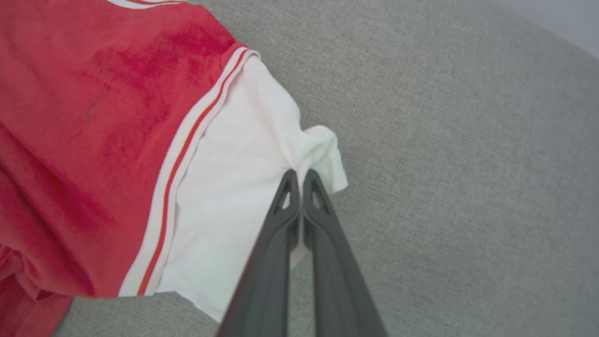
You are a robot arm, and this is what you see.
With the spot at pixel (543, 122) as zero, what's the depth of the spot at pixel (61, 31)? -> -3.4 centimetres
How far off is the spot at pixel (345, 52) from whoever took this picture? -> 18.7 centimetres
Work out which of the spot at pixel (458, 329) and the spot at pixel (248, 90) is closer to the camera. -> The spot at pixel (248, 90)
